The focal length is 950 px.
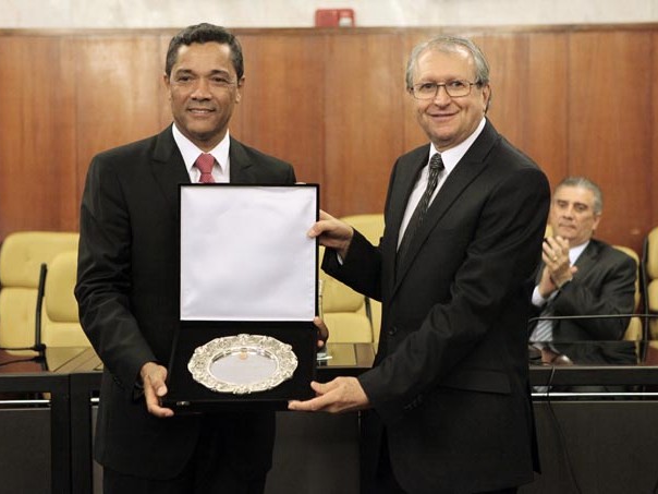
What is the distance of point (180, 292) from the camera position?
7.09ft

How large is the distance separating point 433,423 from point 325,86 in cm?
424

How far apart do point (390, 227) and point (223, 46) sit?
0.58 metres

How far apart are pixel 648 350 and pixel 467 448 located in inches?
52.5

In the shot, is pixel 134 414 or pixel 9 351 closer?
pixel 134 414

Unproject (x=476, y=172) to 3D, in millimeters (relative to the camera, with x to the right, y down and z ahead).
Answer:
(334, -168, 2151)

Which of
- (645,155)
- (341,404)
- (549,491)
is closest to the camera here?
(341,404)

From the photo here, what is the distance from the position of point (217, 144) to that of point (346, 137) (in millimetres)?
3904

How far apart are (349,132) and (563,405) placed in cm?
357

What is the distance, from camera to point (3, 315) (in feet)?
18.1

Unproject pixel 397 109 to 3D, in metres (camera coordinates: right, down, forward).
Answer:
(0.44, -0.89, 6.13)

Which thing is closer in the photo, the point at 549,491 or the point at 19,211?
the point at 549,491

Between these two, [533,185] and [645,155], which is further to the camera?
[645,155]

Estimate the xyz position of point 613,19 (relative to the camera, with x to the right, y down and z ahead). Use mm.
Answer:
(1886, -1508, 6291)

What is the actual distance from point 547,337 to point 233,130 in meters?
2.82

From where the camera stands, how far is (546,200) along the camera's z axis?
2.16 meters

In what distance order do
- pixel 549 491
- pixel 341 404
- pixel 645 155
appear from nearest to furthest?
pixel 341 404, pixel 549 491, pixel 645 155

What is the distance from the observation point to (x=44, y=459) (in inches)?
109

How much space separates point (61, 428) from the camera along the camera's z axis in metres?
2.75

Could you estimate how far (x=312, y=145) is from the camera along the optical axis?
6.16 m

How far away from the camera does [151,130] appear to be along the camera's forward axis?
615 centimetres

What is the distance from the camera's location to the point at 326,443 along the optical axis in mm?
2904

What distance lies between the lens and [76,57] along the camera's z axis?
20.1 feet
